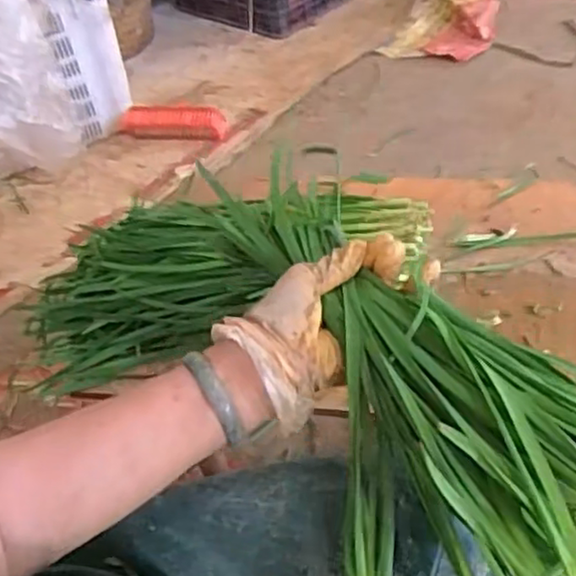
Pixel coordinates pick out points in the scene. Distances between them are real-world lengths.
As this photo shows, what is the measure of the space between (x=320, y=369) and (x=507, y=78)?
1.65 m

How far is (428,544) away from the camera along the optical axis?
1.374ft

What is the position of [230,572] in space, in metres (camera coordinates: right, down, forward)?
(-0.040, 0.198, 0.440)

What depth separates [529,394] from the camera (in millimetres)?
351

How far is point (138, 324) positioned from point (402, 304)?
38.7 cm

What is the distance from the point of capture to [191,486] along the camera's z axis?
1.532ft

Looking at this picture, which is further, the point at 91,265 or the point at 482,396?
the point at 91,265

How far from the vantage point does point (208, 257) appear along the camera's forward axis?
0.73 m

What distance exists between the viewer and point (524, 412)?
13.35 inches

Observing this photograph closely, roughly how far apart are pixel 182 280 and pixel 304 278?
0.31 m

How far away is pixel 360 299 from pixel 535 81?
1598mm

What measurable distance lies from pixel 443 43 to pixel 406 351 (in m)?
1.77

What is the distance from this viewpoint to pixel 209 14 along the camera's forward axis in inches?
92.78

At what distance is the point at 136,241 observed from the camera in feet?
2.60

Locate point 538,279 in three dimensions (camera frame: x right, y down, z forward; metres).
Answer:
(0.278, -0.007, 0.731)

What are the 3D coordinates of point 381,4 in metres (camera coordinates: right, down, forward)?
(0.292, -0.814, 2.181)

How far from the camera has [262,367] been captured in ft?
1.29

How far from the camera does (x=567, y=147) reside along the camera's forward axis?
1.55 metres

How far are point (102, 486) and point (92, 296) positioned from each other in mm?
403
